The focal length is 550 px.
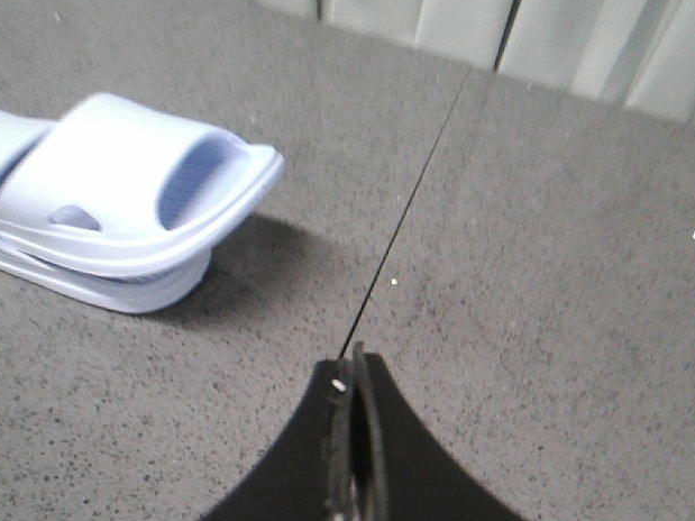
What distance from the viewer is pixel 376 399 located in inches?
3.68

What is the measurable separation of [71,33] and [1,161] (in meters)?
0.281

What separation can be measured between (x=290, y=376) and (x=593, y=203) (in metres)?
0.292

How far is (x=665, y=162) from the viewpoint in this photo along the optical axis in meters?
0.503

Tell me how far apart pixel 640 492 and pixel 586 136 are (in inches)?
13.00

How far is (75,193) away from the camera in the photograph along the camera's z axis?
282mm

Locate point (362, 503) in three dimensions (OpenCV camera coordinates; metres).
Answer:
(0.002, 0.041, 0.094)

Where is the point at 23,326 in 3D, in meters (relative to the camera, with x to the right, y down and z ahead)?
(-0.190, 0.038, 0.324)

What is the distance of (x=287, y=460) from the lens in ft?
0.252

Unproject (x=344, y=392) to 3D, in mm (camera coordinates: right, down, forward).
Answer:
(-1, 23, 97)

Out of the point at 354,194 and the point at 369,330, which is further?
the point at 354,194

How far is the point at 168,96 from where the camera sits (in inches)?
19.44

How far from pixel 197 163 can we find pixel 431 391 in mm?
185

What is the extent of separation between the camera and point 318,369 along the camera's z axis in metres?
0.108

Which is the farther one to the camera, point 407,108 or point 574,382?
point 407,108

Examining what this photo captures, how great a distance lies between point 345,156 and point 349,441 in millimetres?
387

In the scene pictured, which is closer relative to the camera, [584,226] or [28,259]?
[28,259]

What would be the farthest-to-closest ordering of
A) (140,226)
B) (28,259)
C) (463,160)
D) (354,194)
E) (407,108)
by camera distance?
(407,108) → (463,160) → (354,194) → (28,259) → (140,226)

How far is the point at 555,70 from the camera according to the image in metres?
0.557

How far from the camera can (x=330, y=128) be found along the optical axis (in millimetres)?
486

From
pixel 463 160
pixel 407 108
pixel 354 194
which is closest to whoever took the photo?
pixel 354 194

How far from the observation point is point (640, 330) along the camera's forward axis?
0.371 m

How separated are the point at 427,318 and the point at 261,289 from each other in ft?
0.357
